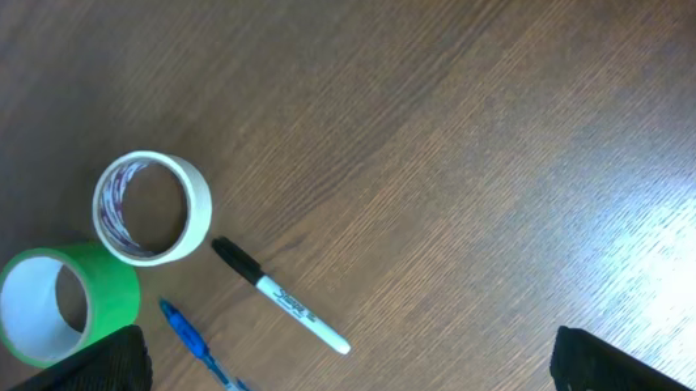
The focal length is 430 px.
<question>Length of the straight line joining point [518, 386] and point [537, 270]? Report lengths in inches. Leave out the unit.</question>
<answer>3.4</answer>
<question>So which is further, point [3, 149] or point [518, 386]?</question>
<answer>point [3, 149]</answer>
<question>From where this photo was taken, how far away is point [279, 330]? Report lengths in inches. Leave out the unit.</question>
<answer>13.3</answer>
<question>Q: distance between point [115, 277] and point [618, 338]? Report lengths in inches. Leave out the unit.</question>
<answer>14.9</answer>
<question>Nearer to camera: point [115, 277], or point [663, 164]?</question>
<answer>point [663, 164]</answer>
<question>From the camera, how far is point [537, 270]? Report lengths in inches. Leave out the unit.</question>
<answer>12.0</answer>
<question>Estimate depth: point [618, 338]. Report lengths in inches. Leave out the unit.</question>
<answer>11.6</answer>
